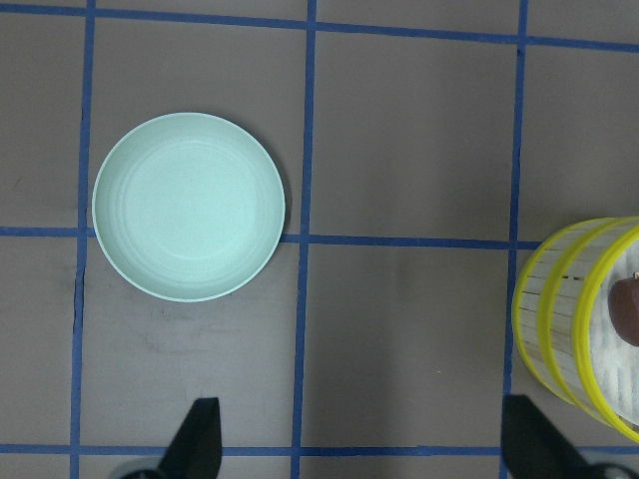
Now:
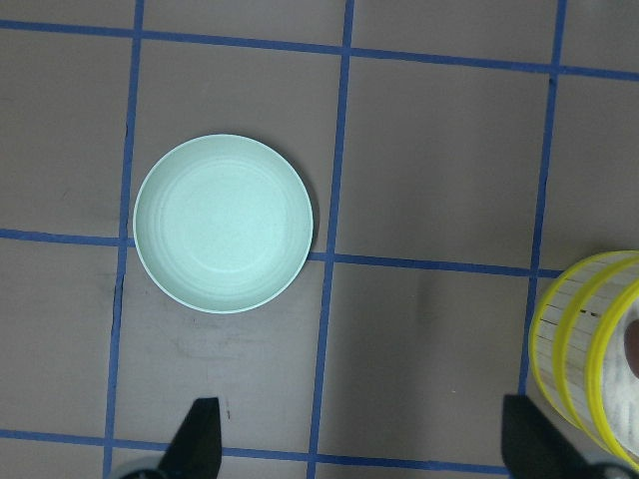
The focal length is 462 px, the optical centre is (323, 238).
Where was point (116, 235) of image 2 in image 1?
[74, 224]
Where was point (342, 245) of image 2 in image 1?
[317, 226]
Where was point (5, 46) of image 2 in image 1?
out of view
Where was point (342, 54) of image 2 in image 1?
[308, 29]
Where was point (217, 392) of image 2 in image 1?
[191, 388]
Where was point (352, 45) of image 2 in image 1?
[318, 19]
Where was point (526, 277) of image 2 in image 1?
[505, 250]
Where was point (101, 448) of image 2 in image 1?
[67, 456]
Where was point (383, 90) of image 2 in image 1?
[352, 64]
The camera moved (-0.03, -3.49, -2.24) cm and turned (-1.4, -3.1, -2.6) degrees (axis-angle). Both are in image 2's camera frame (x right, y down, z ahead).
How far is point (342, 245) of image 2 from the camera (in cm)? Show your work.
In image 1: (317, 226)
Lens distortion: small
With the camera's turn undone = (317, 226) rotated by (1.4, 3.1, 2.6) degrees = (343, 215)
Disparity in y = 215 - 245 = -30 px
Pixels from centre = 215 - 238 = -23 px
Depth = (focal length × move down - pixels from centre × move ahead) / disparity = (462 × (-3.49) - (-23) × (-2.24)) / (-30) = (-1612.38 - 51.52) / (-30) = -1663.9 / (-30) = 55.5 cm
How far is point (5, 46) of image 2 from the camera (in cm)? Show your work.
In image 1: out of view, so can't triangulate
Estimated depth ≈ 53.5 cm
